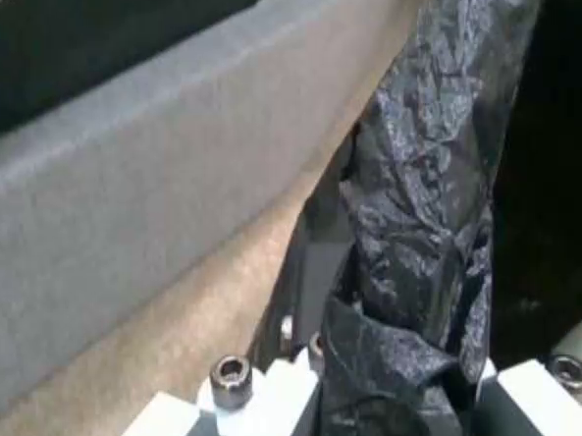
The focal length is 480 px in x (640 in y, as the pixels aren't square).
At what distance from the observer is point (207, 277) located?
51.5 centimetres

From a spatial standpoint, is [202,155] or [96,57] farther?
[202,155]

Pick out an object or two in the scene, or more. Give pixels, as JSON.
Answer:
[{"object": "black bin liner", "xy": [421, 260]}]

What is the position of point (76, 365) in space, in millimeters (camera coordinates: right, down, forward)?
(-189, 98, 439)

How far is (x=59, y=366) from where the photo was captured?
0.43m

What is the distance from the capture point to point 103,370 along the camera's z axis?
0.44m

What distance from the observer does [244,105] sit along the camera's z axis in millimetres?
482

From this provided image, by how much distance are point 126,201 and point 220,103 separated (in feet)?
0.35

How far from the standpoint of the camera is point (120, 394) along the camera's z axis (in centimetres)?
42.6

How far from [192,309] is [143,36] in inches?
7.97

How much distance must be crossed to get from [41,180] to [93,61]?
0.07 metres

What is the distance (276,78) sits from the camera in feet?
1.67

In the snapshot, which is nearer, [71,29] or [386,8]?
[71,29]

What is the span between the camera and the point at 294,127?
22.72 inches

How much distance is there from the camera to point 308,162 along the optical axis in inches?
25.38

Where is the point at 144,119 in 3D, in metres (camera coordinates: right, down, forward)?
(-0.114, -0.058, 0.387)

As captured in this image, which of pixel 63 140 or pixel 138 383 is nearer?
pixel 63 140

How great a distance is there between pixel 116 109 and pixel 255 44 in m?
0.15
